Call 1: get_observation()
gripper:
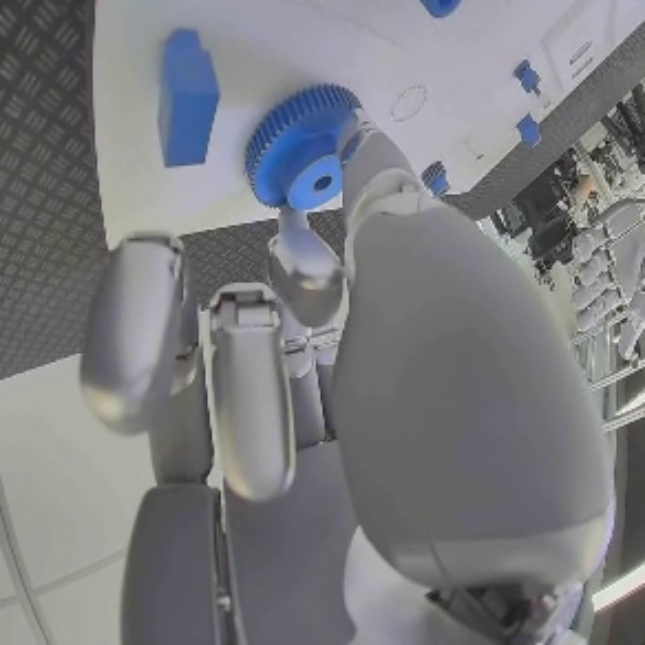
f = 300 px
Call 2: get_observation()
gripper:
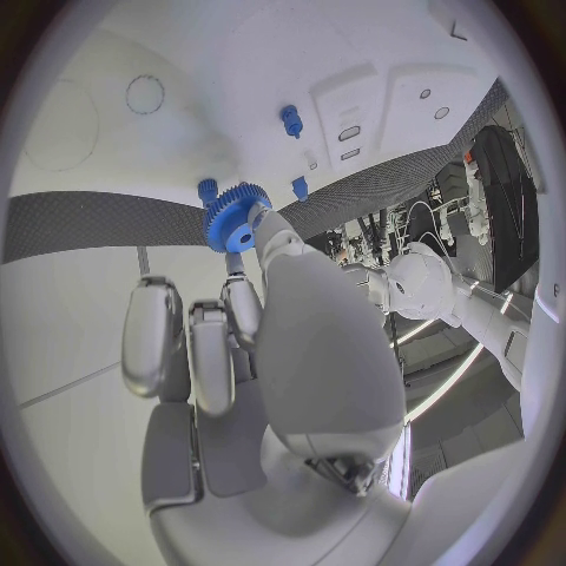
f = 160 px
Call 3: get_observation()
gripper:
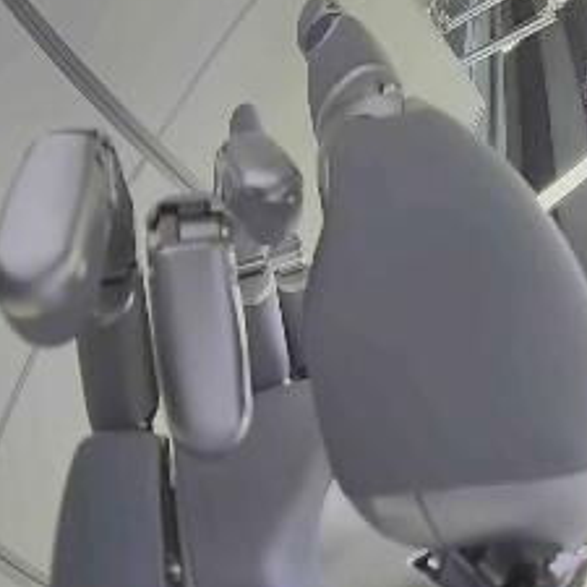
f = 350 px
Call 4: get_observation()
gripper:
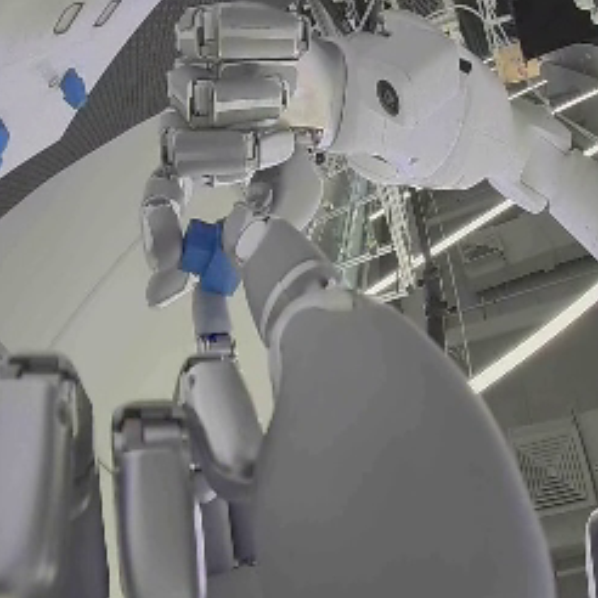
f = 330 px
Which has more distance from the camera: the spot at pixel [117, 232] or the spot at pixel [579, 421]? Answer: Looks like the spot at pixel [579, 421].
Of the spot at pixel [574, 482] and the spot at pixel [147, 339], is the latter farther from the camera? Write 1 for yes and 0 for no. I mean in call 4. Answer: 0
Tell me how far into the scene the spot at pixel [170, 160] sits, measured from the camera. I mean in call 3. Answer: About 96.9 cm.
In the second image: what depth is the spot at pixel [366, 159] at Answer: 17.7 cm or so.
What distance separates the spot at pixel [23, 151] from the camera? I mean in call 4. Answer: Somewhere near 25.4 cm.
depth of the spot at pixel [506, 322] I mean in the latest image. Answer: The depth is 249.9 cm.
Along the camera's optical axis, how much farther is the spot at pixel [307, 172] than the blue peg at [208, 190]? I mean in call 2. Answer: 4.9 cm farther.
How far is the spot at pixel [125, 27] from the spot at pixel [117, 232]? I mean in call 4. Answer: roughly 92.8 cm
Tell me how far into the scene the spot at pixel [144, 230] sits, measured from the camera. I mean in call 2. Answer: The depth is 17.9 cm.
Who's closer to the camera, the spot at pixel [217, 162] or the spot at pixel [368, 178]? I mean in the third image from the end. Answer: The spot at pixel [217, 162] is closer to the camera.
